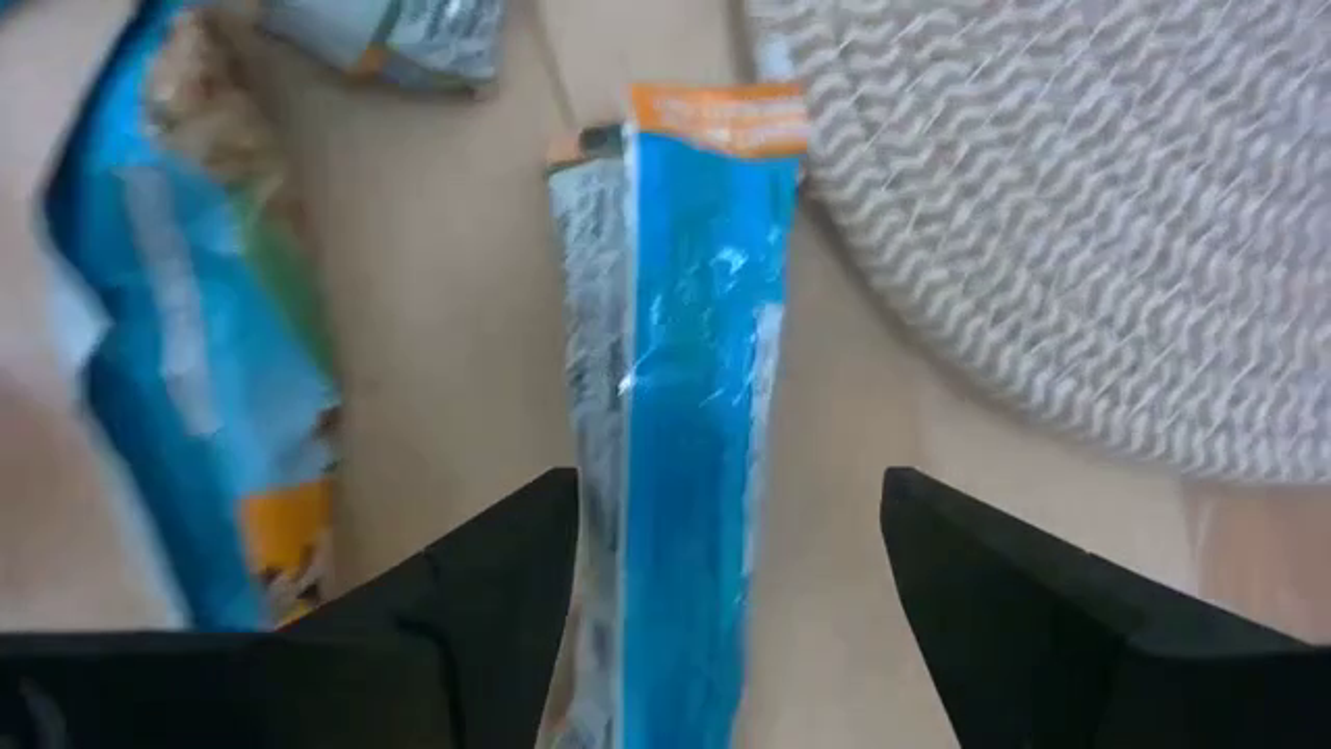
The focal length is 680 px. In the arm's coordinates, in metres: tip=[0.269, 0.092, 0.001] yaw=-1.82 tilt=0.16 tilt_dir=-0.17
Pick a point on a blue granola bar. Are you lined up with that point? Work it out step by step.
Blue granola bar: pixel (697, 396)
Where the gripper would land: (734, 495)
Error right in the image ≈ -0.006 m
Error up in the image ≈ 0.019 m
Image right, in the arm's axes = (cos(yaw), sin(yaw)) = (cos(-1.82), sin(-1.82)) = (-0.247, -0.969)
Image up, in the arm's axes = (-sin(yaw), cos(yaw)) = (0.969, -0.247)
Move = error right * image right + error up * image up = -0.006 * (-0.247, -0.969) + 0.019 * (0.969, -0.247) = (0.020, 0.001) m
Target = tip + move = (0.269, 0.092) + (0.020, 0.001) = (0.289, 0.093) m
Distance to move = sqrt(0.020^2 + 0.001^2) = 0.02002 m
Lined up (within 0.02 m)? 0.02002 >= 0.02, so no
